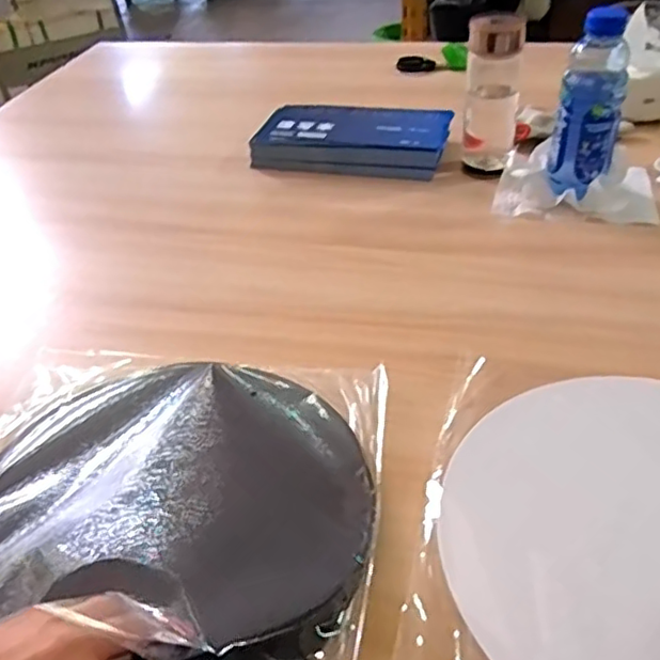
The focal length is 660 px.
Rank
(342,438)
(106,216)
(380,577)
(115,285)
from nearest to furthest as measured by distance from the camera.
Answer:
(380,577), (342,438), (115,285), (106,216)

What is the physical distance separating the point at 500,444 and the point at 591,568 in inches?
4.41

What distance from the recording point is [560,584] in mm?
433

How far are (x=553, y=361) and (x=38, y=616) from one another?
1.509 feet

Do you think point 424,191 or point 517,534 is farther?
point 424,191

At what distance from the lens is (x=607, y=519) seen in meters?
0.470

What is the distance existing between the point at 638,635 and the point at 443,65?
101.9 centimetres

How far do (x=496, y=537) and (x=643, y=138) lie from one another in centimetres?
71.6

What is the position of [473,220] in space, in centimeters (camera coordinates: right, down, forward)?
(17.6, -13.4, 80.5)

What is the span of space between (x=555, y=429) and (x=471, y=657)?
199mm

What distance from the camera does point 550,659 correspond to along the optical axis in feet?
1.314

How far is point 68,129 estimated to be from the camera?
3.449 ft

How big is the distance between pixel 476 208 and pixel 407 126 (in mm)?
169

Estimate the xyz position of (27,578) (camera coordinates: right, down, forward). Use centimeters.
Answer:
(-18.8, 15.5, 40.8)

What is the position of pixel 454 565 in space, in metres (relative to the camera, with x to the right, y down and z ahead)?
(0.084, 0.160, 0.444)

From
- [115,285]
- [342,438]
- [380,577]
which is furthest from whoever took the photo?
[115,285]

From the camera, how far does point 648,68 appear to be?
35.59 inches

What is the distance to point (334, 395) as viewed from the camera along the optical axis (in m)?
0.569

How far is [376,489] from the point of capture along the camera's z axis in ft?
1.607

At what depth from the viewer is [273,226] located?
0.823m

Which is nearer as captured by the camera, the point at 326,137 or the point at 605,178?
the point at 605,178

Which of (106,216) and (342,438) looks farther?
(106,216)

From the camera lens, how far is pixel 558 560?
446 mm
